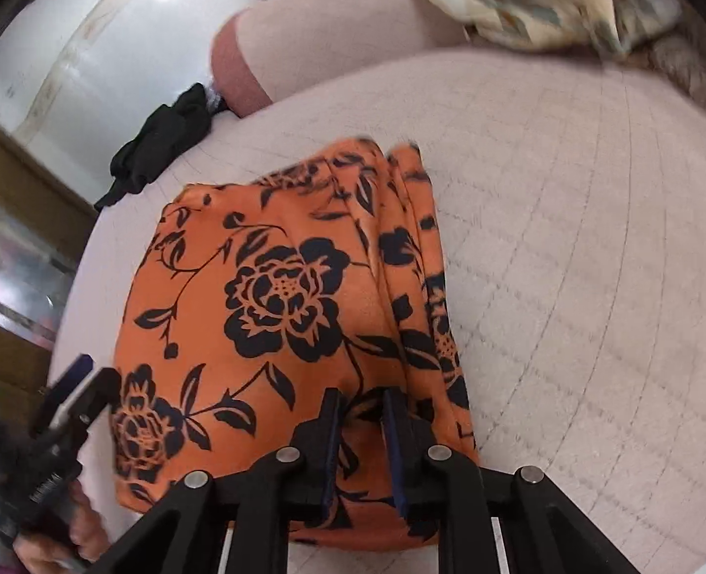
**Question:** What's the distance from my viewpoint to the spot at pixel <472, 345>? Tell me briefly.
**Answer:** Estimated at 5.9 inches.

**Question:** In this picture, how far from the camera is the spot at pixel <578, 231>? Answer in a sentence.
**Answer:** The camera is 6.1 inches from the spot at pixel <578, 231>.

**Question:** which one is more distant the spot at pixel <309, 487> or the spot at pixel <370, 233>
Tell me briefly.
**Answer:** The spot at pixel <370, 233>, by depth.

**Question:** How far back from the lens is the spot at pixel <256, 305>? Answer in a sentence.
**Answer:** It's roughly 5.8 inches from the lens.

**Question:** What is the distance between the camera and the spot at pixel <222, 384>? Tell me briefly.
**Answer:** Close to 5.1 inches.

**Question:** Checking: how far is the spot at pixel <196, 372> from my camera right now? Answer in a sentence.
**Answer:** It's about 5.3 inches away.

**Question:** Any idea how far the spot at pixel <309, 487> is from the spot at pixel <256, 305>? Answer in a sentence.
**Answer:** It comes to 4.0 inches.

